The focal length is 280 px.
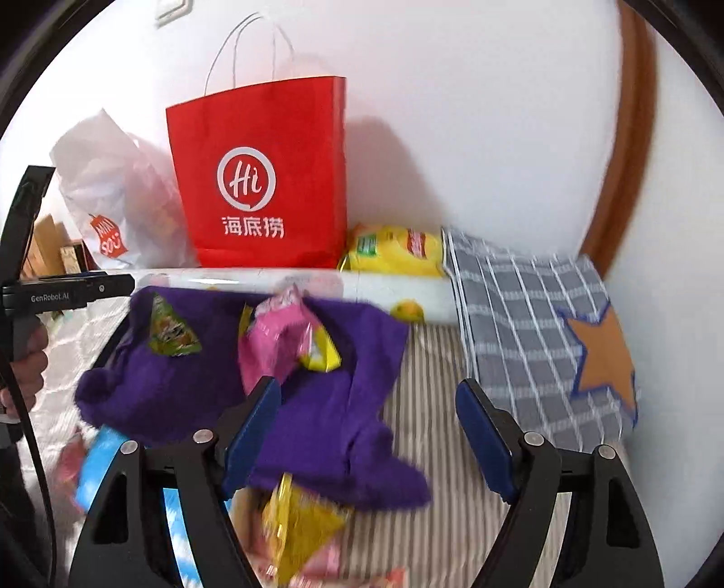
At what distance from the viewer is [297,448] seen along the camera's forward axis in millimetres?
211

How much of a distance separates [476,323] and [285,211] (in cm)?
24.5

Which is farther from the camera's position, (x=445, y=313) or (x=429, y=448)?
(x=445, y=313)

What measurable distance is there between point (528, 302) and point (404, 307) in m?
0.161

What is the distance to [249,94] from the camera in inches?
8.19

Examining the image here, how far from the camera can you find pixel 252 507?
0.507 feet

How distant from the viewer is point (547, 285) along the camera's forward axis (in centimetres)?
32.8

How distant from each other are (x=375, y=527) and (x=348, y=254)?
31.2cm

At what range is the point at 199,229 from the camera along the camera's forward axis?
335mm

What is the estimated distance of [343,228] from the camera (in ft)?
1.251

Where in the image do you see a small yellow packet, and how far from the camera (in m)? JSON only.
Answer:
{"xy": [321, 350], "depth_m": 0.254}

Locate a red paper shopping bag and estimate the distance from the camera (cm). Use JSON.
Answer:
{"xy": [266, 181], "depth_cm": 28.2}

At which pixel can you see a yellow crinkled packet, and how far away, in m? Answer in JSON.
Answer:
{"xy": [298, 524], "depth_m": 0.119}

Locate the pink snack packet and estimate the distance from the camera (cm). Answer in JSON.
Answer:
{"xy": [273, 339], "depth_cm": 23.2}

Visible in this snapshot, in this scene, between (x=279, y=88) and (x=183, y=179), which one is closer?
(x=279, y=88)

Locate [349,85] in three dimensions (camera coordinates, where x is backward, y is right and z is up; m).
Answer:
(-0.301, -0.026, 0.315)

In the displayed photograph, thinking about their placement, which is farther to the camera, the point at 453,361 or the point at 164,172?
the point at 164,172

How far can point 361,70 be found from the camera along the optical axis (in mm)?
285

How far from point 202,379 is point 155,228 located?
25.3cm

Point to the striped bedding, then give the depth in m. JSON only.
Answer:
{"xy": [447, 452], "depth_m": 0.223}

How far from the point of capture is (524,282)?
0.325m

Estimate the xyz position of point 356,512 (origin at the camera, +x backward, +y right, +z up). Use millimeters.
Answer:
(-180, -9, -164)
